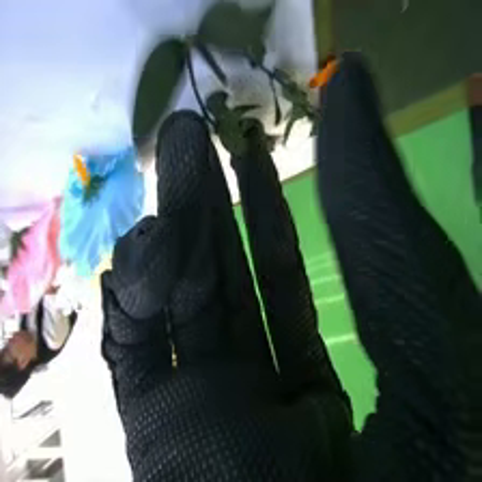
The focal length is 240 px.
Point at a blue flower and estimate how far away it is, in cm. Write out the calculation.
Position in the image: (106, 216)
Opposite edges: (63, 210), (140, 210)
Apparent span = 140 − 63 = 77 px
Physical span ≈ 3.8 cm
Depth = focal length × physical span / apparent span = 240 × 3.8 / 77 = 11.8 cm
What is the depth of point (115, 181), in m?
0.116
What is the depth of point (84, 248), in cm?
11.5
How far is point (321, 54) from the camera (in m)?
0.098
